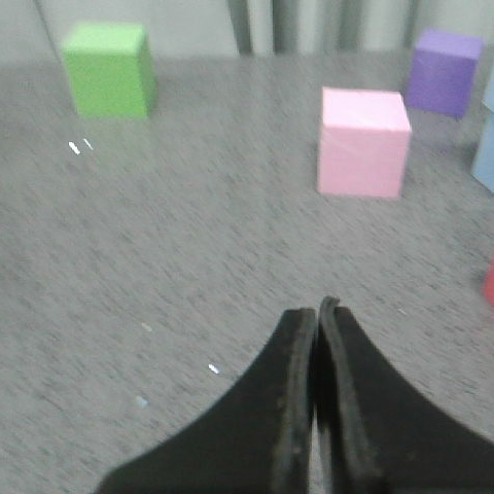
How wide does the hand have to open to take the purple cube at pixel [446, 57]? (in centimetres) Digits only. 5.8
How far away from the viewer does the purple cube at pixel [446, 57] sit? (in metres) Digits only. 0.476
